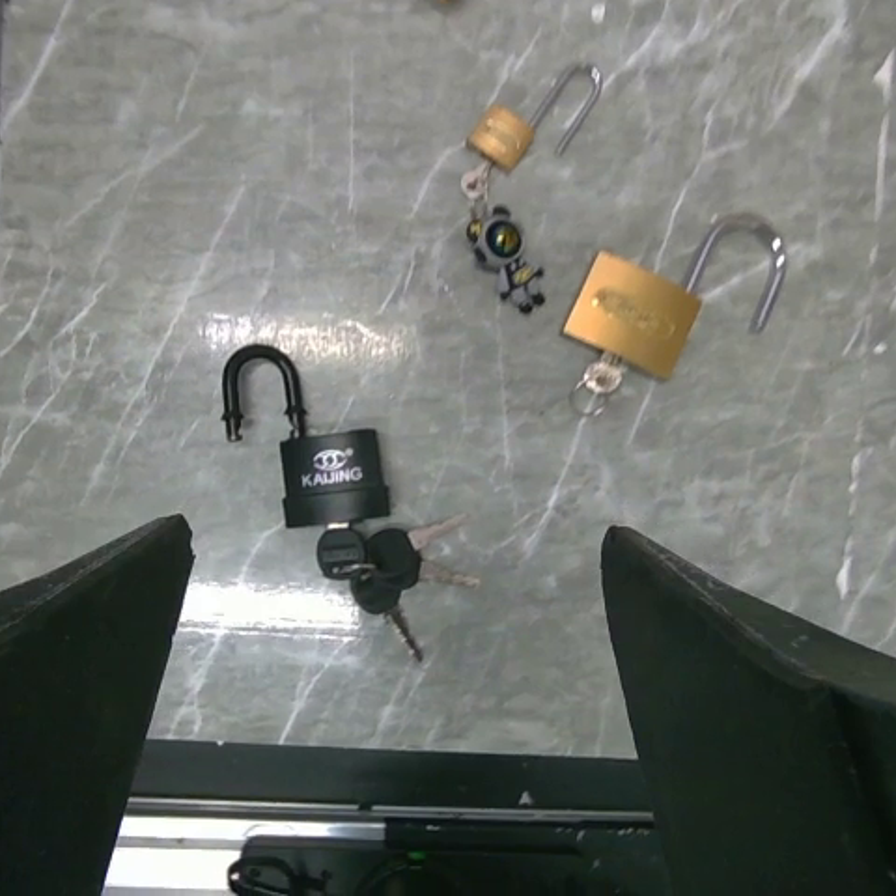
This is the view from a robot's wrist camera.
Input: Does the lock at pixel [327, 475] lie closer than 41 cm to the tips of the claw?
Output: Yes
